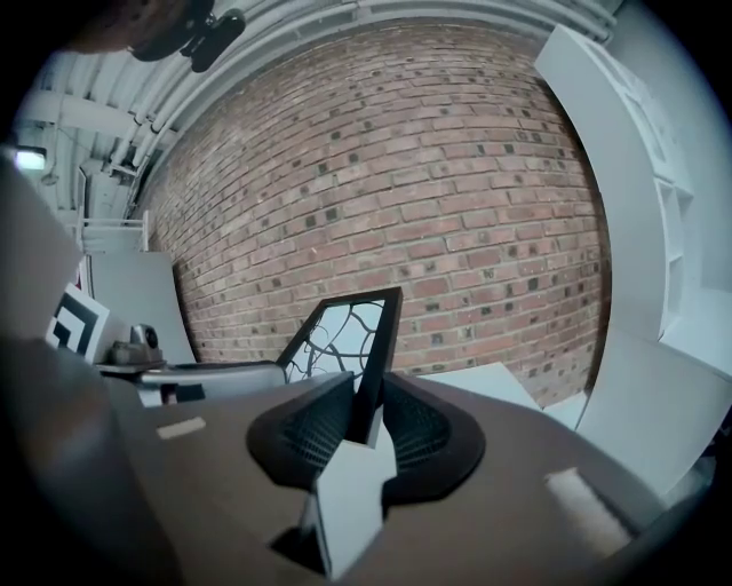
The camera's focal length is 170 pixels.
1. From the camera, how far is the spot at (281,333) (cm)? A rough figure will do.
63 centimetres
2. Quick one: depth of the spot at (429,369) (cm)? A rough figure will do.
55 centimetres
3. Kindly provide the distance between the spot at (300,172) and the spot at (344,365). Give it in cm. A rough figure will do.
66 centimetres
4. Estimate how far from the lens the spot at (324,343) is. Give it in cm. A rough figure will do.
15 centimetres
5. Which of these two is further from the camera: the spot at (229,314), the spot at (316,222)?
the spot at (229,314)
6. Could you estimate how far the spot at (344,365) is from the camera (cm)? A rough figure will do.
13 centimetres
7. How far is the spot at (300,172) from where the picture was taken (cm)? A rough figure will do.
52 centimetres
